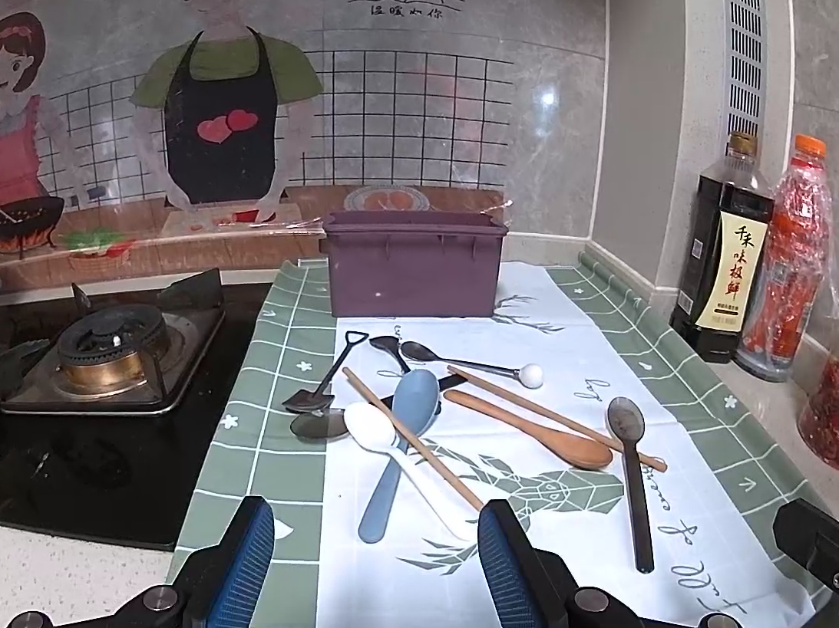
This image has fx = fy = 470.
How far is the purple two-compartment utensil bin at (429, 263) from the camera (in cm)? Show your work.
True size ≈ 18.3 cm
Opposite edges: (328, 263), (499, 263)
Apparent size = 499 - 328 = 171 px
Depth = focal length · true size / apparent size = 470 · 18.3 / 171 = 50.3 cm
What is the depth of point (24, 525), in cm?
24.7
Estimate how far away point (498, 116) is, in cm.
56.2
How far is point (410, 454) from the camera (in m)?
0.330
